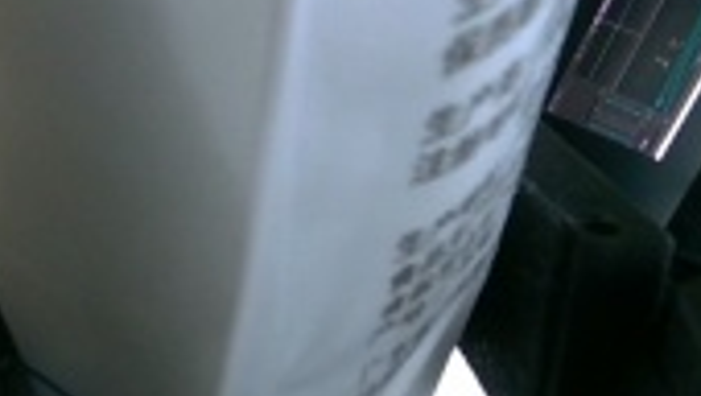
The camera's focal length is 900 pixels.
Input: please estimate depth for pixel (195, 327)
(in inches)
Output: Approximately 2.4 inches.
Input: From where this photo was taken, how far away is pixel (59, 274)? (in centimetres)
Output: Approximately 6.4 centimetres.
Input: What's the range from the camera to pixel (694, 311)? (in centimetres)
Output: Approximately 7.5 centimetres.
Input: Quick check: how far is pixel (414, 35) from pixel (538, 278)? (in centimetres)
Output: Approximately 4.0 centimetres.
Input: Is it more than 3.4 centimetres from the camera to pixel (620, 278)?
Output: Yes.
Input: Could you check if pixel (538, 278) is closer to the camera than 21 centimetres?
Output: Yes.
